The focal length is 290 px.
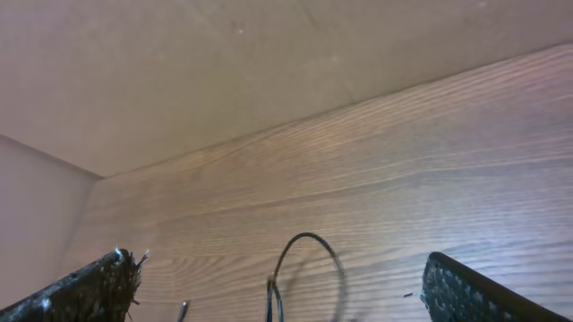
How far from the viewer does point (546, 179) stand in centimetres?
33.2

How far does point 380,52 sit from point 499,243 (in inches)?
11.46

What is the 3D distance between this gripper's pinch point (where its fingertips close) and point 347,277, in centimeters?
34.3

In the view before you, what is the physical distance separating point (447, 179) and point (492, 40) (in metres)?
0.202

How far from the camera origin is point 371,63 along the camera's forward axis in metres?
0.442

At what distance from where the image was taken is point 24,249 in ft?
2.519

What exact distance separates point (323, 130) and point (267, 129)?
13.5cm

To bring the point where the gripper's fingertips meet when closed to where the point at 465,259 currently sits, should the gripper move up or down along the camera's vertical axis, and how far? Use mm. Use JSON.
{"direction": "down", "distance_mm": 83}

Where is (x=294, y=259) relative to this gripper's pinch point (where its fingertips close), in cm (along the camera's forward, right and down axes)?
(35.9, 1.6, 12.2)

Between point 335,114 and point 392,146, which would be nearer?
point 392,146

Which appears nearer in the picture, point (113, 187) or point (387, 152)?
point (387, 152)

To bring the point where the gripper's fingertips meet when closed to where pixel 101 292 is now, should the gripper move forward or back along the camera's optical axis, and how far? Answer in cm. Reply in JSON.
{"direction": "back", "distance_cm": 1.9}

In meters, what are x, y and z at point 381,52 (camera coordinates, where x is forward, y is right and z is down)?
(0.424, 0.144, -0.158)

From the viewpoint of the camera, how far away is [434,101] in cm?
44.5

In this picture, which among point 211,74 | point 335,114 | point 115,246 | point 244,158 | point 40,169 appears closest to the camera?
point 211,74

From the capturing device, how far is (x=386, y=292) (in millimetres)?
367

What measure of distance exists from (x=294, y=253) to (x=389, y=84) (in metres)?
0.316

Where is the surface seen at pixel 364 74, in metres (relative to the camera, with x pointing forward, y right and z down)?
(0.463, 0.129, -0.136)

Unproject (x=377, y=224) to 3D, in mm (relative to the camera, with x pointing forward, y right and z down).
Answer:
(410, 132, 91)

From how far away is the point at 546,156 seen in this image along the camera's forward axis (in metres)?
0.341

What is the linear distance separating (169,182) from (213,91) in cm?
30.6

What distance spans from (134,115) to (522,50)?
68.1 centimetres

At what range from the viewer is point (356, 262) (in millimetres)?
402

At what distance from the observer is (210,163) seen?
26.14 inches

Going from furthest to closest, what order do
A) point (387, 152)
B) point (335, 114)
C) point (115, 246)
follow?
point (115, 246)
point (335, 114)
point (387, 152)

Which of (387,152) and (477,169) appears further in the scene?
(387,152)

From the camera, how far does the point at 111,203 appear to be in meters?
0.823
